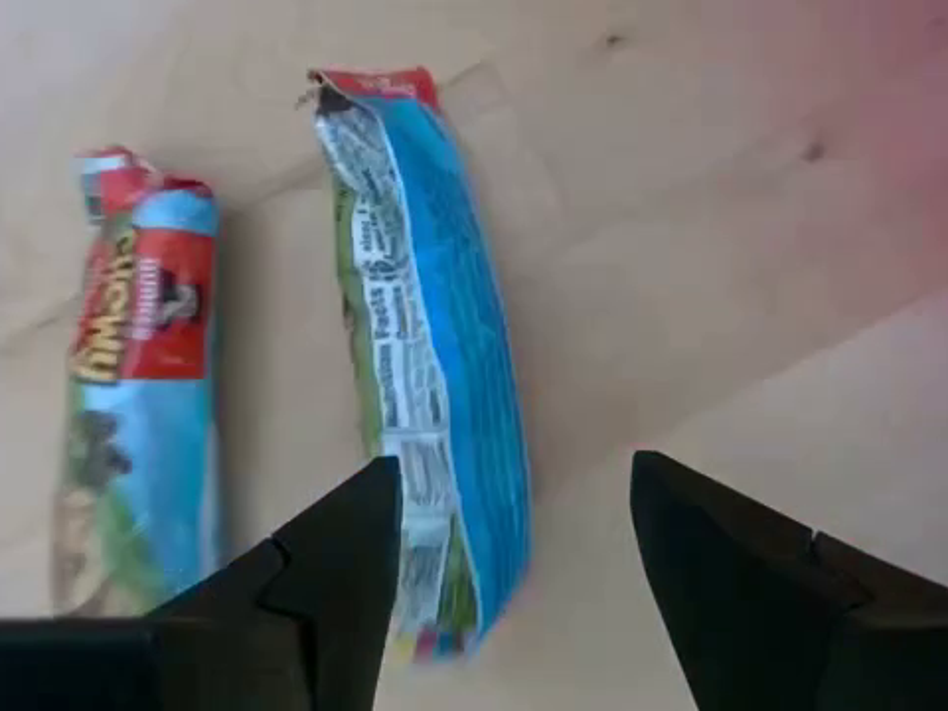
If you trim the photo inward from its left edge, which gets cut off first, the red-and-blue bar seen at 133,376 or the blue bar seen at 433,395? The red-and-blue bar
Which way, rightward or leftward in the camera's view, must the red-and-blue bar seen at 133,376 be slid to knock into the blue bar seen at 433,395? Rightward
